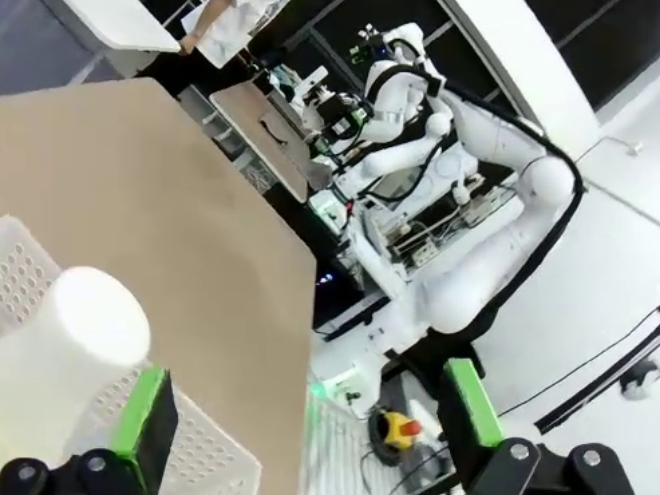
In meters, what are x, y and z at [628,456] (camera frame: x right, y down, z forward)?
(1.640, 1.140, 2.120)

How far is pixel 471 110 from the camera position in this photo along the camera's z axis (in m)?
0.97

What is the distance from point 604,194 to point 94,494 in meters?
4.54

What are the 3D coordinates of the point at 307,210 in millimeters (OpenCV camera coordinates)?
(-102, -166, 2187)

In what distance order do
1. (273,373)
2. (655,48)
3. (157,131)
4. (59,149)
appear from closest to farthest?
(59,149) → (273,373) → (157,131) → (655,48)

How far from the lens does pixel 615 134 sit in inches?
170.68

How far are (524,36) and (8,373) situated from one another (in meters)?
4.98

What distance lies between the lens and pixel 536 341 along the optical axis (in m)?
3.29

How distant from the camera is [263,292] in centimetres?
80.3

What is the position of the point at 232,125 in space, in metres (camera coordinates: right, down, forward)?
(-0.394, -0.497, 1.897)

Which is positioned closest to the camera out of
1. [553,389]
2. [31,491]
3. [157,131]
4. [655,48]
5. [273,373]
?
[31,491]

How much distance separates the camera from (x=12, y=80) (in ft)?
6.59

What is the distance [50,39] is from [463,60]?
3.79 m

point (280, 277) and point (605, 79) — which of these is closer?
point (280, 277)

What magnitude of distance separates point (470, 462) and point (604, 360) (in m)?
3.22

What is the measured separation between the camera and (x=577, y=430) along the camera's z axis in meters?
2.49

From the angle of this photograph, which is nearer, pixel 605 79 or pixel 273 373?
pixel 273 373

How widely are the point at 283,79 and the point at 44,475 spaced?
429.8 centimetres

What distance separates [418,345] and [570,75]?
11.427ft

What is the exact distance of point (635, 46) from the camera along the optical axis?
4316 millimetres

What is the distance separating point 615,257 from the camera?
3252mm

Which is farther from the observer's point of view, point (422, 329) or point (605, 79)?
point (605, 79)

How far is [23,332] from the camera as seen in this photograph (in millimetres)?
178
